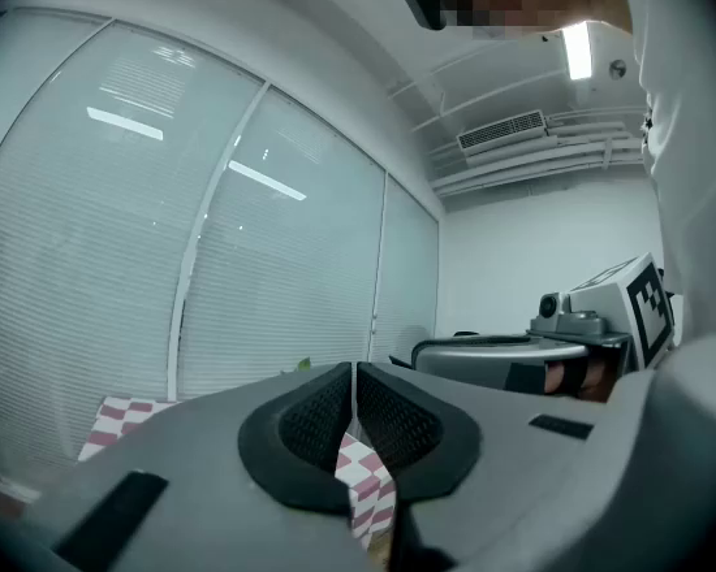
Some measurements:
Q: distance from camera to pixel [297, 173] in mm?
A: 936 millimeters
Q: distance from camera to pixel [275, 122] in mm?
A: 809 millimeters
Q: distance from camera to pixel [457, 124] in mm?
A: 1801 millimeters
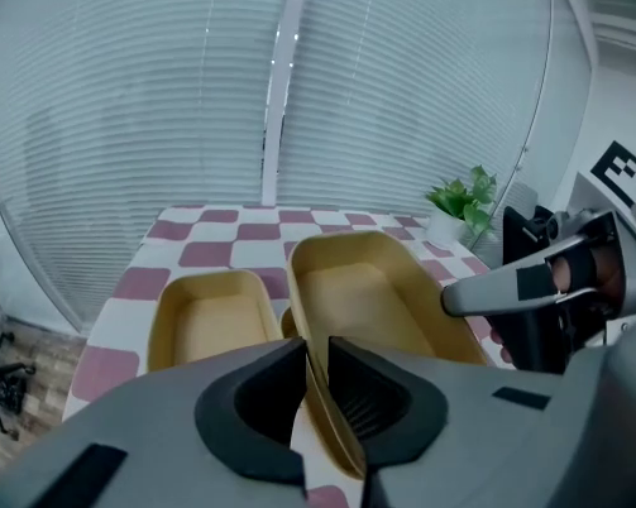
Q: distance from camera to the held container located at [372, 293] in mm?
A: 165 millimeters
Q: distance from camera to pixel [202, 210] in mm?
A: 401 millimeters
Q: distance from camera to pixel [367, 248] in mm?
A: 173 millimeters
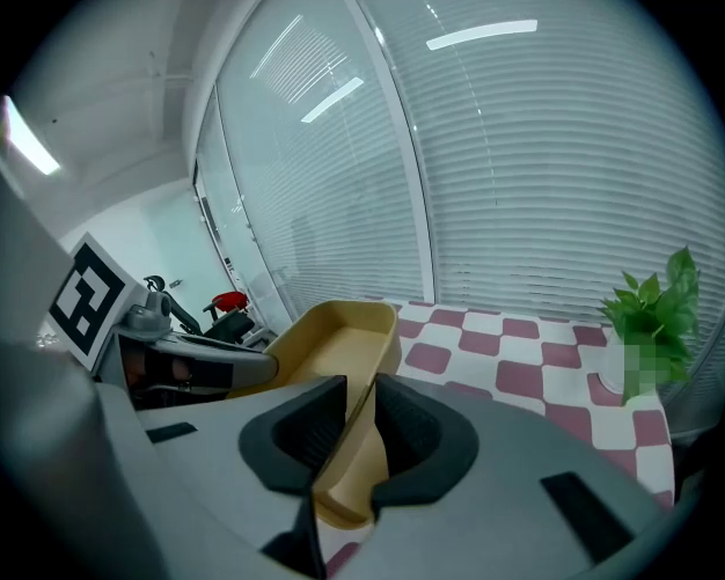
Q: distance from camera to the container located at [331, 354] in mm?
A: 162 millimeters
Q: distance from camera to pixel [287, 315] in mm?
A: 1317 millimeters
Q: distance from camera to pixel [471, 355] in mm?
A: 296 millimeters
